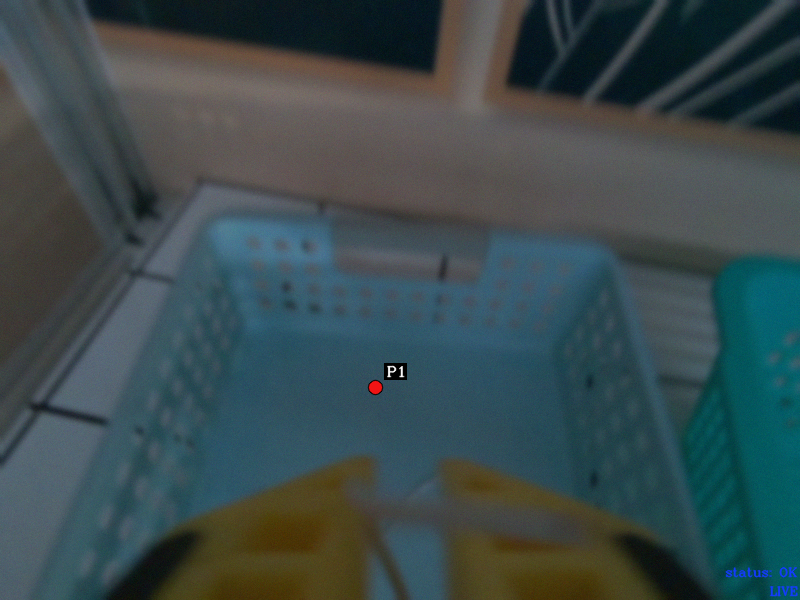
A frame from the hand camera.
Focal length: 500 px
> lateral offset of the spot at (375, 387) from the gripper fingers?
15 millimeters left
